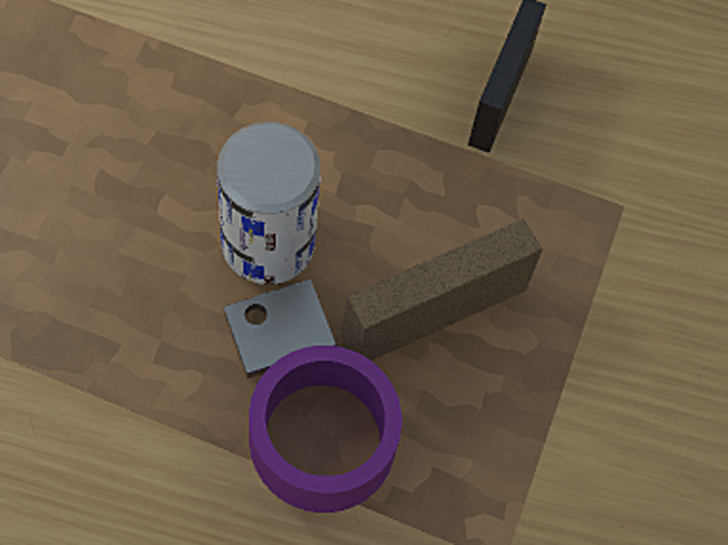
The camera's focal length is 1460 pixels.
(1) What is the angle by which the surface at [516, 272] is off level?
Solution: around 90 deg
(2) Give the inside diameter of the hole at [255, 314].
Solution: around 16 mm
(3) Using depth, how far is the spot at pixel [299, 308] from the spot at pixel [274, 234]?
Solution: around 80 mm
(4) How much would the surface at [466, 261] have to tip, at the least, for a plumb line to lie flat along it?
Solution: around 90 deg
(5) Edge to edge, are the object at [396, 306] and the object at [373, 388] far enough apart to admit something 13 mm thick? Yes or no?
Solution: no
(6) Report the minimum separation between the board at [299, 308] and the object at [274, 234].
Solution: around 6 mm
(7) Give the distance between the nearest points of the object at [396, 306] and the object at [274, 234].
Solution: around 52 mm
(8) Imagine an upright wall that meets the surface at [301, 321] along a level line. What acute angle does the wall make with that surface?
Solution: around 90 deg
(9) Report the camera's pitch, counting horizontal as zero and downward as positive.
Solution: around 66 deg
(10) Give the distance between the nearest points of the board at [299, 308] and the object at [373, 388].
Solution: around 8 mm
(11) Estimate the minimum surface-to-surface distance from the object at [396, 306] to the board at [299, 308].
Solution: around 7 mm
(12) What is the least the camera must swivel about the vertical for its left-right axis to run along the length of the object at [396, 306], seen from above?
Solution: around 27 deg
